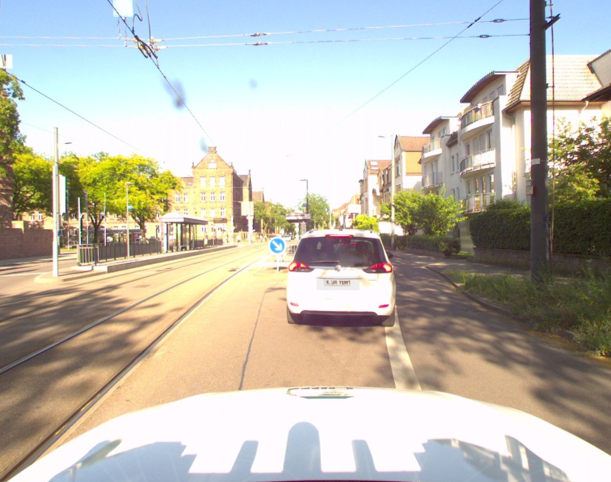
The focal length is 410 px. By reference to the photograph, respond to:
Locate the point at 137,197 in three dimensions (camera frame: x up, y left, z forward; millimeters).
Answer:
(5438, 21012, 51919)

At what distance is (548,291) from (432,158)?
3212 cm

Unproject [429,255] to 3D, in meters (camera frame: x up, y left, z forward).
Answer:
(-0.87, -7.73, 25.04)

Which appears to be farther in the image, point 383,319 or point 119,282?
point 119,282

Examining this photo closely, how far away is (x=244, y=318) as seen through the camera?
24.5 feet

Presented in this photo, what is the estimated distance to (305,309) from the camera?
6.42m

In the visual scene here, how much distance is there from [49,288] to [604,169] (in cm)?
2229

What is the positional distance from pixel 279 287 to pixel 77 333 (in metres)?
5.88

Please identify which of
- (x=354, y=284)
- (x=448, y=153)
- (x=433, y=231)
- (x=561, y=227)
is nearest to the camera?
(x=354, y=284)

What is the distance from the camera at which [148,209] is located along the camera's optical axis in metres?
54.8

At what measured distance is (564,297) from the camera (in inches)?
255

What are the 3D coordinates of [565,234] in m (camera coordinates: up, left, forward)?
(0.20, -7.92, 12.22)

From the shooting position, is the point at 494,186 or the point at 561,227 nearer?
the point at 561,227

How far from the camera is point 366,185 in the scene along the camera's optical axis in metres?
69.5

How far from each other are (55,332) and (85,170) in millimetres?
54036

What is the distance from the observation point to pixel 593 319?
5774 millimetres

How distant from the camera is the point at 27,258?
101 feet

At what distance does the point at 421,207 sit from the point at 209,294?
72.1 ft

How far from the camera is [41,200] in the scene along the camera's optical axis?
55.1m

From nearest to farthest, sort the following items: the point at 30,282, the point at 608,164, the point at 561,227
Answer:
1. the point at 561,227
2. the point at 30,282
3. the point at 608,164

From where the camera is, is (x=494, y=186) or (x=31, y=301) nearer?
(x=31, y=301)

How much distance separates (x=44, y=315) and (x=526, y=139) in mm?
24271

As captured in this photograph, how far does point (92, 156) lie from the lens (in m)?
58.7
